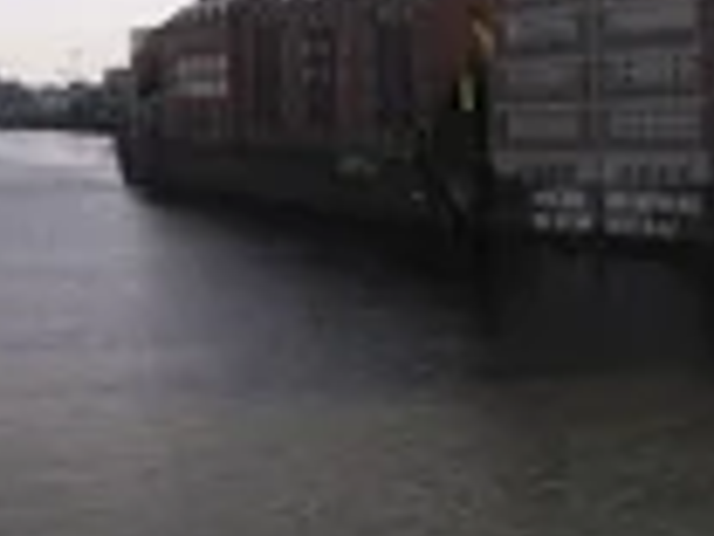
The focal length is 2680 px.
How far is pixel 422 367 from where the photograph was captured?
45083 millimetres

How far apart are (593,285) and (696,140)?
1089 cm

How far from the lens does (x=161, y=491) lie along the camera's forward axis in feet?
104

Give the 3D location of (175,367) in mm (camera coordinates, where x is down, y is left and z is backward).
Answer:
(1678, 3069, -45106)

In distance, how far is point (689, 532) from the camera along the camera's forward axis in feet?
96.1

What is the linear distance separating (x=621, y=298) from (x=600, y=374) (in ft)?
49.2

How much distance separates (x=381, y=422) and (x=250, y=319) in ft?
53.8

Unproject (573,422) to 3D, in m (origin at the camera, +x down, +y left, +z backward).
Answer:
(2.12, -2.89, -37.80)

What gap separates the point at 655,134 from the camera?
7403 cm

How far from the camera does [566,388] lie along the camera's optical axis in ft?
137

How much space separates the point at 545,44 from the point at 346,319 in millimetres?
26833

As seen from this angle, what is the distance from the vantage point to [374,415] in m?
39.0

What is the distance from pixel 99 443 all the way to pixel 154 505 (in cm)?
511

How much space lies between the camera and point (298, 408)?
130ft

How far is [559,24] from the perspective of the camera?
260ft

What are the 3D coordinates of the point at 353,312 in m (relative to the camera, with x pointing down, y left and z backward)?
(0.93, 0.13, -56.32)

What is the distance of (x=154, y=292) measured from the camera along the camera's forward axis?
6168 centimetres
